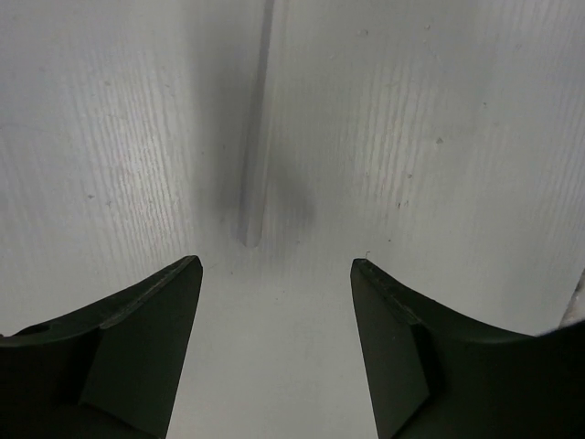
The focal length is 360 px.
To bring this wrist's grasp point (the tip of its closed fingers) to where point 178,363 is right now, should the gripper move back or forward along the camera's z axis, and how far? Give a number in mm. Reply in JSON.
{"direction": "back", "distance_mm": 27}

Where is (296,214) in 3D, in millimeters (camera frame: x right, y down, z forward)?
(4, -5, 178)

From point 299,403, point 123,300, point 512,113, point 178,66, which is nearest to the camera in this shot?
point 123,300

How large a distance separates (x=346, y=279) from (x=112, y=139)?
0.135 metres

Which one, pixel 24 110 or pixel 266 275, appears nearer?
pixel 24 110

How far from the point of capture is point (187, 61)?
14.4 cm

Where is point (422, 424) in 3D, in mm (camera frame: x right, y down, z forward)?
(29, 43, 76)

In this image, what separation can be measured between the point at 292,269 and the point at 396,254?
0.186 feet

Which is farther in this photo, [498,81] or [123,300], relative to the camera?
[498,81]

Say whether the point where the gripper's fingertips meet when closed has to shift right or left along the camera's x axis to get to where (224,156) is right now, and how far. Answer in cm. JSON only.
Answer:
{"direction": "left", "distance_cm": 2.4}

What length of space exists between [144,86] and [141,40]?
0.017 meters

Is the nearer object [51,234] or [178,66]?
[178,66]

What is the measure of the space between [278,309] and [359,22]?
0.483ft

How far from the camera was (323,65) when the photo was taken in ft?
0.490

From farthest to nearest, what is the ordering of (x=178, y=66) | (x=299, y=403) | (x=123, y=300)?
(x=299, y=403) > (x=178, y=66) > (x=123, y=300)

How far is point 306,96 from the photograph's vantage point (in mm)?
154

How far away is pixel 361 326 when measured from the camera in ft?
0.438

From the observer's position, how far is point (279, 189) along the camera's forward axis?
17.2 centimetres

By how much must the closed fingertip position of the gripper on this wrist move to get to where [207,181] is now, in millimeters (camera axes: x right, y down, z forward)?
(-33, -37, 17)

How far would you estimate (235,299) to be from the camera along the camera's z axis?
197mm

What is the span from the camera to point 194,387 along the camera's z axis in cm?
22.4

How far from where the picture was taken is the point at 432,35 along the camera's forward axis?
0.148m

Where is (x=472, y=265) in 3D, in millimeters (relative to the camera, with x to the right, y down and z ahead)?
(105, 23, 203)

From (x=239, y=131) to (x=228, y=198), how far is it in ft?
0.106

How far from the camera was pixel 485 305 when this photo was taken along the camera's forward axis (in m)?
0.217

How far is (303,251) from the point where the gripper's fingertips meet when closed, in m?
0.041

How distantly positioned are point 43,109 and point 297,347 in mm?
177
